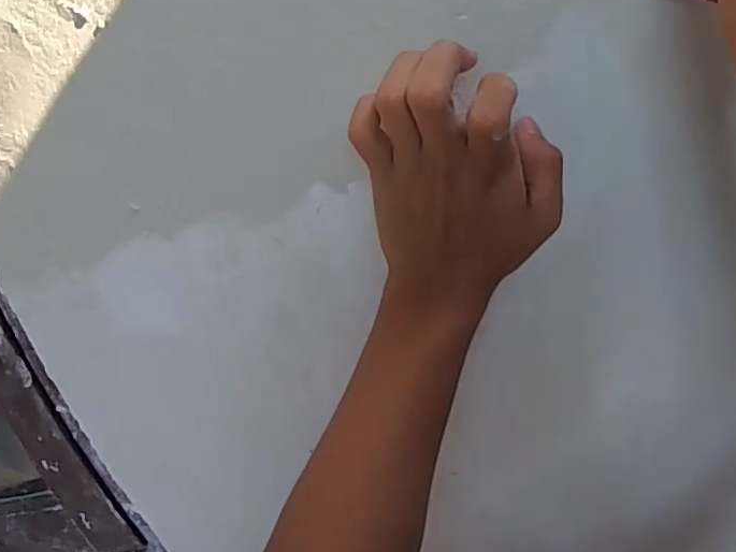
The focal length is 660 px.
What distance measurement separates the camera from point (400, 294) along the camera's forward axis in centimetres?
34.0

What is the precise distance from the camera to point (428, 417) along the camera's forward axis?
31.7 cm

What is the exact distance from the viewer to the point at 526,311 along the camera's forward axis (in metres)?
0.392

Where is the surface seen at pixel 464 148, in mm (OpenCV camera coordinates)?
(45, -60, 303)

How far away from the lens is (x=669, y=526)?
441mm

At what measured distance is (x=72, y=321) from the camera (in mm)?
402

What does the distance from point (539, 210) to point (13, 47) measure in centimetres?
32.3

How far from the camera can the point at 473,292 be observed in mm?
341

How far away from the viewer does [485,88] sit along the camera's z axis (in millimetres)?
282

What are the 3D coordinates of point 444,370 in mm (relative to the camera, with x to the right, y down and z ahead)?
(37, 48, 327)

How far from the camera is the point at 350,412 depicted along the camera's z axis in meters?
0.314

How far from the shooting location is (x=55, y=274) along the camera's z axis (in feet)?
1.285

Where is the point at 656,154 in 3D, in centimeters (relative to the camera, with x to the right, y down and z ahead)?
(16.5, -6.7, 34.8)
